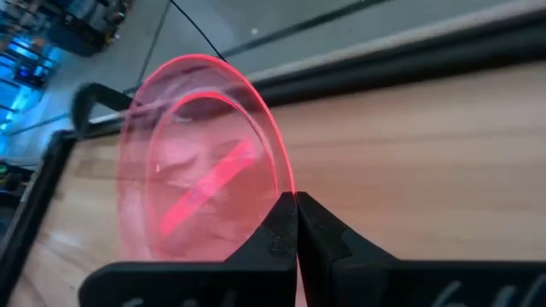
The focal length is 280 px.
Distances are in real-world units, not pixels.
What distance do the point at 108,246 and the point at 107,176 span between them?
0.352 feet

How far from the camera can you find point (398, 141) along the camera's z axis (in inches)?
6.42

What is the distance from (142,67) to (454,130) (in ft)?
10.177

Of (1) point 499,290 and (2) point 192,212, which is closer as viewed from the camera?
(1) point 499,290

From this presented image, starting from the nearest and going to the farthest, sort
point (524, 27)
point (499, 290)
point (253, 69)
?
1. point (499, 290)
2. point (524, 27)
3. point (253, 69)

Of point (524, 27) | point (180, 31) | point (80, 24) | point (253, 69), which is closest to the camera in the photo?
point (524, 27)

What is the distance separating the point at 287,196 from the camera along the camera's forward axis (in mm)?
100

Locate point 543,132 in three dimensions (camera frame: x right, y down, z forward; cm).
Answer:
(12.5, -1.1, 12.6)

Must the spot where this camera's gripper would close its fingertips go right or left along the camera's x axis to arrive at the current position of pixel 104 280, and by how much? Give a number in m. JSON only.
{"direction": "left", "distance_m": 0.031}

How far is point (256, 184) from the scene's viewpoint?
0.142 metres

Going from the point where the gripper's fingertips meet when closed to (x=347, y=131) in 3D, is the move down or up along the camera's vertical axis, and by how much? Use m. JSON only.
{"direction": "up", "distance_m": 0.035}

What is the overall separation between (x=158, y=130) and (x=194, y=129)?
0.028m

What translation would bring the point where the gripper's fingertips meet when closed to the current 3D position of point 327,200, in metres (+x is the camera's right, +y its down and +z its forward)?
(0.026, 0.010, 0.068)

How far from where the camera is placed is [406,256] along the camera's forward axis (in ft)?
0.461

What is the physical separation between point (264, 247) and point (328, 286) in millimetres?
16

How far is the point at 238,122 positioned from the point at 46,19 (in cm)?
527.8

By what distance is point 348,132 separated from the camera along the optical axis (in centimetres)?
18.5

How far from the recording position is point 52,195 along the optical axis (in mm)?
486

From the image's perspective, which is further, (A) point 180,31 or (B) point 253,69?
(A) point 180,31

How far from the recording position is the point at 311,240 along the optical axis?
0.242 feet

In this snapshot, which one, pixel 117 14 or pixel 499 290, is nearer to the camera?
pixel 499 290

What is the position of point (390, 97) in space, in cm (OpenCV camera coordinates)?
(7.6, -3.7, 17.6)

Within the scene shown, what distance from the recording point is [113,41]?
3715 mm

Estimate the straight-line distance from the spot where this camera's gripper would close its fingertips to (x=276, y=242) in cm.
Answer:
4.4

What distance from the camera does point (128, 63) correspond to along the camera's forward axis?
3.079 metres

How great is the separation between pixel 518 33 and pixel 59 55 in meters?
6.261

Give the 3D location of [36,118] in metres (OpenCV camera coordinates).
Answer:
(-3.986, -0.643, 4.666)
